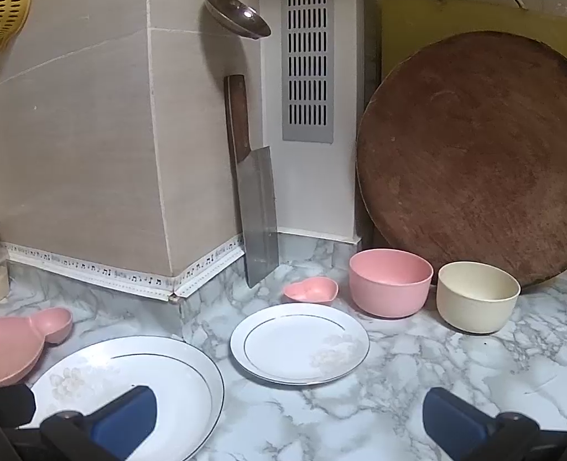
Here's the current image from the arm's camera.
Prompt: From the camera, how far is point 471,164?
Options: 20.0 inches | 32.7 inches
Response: 20.0 inches

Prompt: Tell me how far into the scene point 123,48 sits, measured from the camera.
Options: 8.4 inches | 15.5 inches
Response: 15.5 inches

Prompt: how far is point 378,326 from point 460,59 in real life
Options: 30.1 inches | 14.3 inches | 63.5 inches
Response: 14.3 inches

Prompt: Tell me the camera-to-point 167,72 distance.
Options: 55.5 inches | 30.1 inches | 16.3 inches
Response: 16.3 inches

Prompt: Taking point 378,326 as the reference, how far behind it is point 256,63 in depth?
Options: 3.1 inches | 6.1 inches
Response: 3.1 inches

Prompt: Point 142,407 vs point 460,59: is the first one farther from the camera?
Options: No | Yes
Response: No

